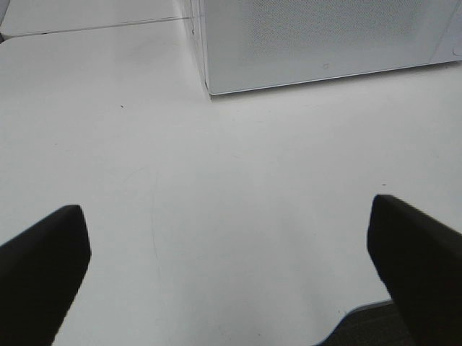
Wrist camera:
<question>Check whether the white microwave at (x=255, y=43) lies right of the TCP. (Y/N)</question>
<answer>Y</answer>
<question>Would the white microwave at (x=255, y=43) remain out ahead of the end effector after it moves 0.2 meters forward? (Y/N)</question>
<answer>Y</answer>
<question>What is the vertical displacement of the white microwave at (x=255, y=43) from the gripper axis in the gripper frame?</question>
<answer>up by 0.044 meters</answer>
